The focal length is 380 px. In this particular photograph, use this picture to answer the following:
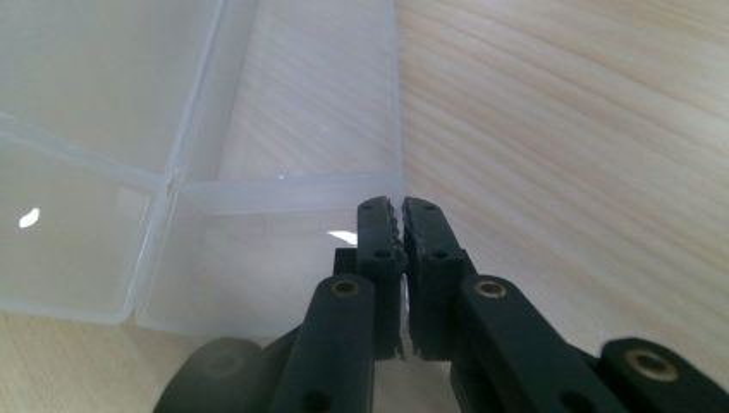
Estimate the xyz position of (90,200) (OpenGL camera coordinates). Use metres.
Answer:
(-0.097, 0.002, -0.132)

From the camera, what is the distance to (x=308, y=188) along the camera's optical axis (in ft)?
0.392

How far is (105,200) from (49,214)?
0.019 metres

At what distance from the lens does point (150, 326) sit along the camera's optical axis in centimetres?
9.9

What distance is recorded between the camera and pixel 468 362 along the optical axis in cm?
6.9

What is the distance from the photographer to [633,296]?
0.103 metres

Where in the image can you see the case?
(110, 129)

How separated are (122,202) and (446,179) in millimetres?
112

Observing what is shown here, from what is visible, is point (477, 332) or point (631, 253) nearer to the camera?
point (477, 332)

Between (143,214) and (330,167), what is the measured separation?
6.5cm

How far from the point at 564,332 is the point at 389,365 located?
0.049 m

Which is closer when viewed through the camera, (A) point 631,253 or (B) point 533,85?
(A) point 631,253

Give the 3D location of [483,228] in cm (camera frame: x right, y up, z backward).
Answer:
(3.8, -0.7, -11.8)

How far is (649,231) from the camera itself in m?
0.111

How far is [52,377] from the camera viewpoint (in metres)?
0.112

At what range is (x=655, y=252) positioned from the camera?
0.108 meters

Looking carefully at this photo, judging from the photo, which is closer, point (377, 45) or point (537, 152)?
point (537, 152)

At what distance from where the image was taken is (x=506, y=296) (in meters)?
0.066
